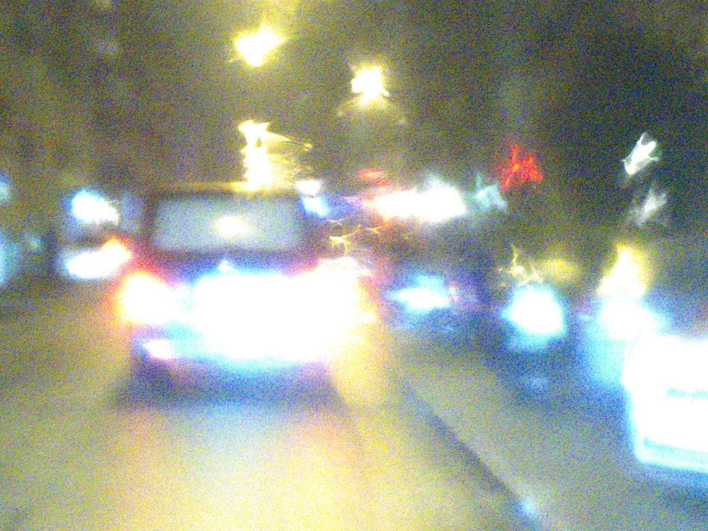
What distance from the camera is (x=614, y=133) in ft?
150

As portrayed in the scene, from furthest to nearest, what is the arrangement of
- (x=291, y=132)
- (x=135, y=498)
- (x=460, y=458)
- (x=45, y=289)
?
(x=291, y=132)
(x=45, y=289)
(x=460, y=458)
(x=135, y=498)

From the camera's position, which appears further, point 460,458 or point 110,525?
point 460,458

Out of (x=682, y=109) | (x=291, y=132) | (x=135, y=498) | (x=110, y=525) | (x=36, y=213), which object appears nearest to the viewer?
(x=110, y=525)

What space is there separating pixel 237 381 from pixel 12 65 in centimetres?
4312

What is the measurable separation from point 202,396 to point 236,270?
3.87 feet

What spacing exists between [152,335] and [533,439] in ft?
14.8

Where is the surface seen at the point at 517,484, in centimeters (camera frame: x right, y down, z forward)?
(99, 132, 1132)

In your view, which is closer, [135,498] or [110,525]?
[110,525]

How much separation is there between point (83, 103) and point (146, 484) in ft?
225

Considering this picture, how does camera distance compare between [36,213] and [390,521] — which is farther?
[36,213]

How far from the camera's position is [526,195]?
6670cm

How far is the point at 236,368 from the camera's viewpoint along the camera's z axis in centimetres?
1677

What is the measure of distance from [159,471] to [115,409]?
175 inches

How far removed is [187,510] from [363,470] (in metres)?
1.81

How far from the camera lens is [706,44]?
49557 mm

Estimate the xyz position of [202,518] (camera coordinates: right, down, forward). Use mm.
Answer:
(-784, 1299, 9569)

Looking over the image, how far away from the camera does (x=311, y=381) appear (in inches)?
658

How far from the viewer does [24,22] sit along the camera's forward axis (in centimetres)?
5238

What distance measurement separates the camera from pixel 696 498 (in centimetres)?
968

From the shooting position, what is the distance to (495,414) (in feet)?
51.0

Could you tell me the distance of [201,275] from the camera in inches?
661

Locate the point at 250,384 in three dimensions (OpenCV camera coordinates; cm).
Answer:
(-93, 107, 1673)
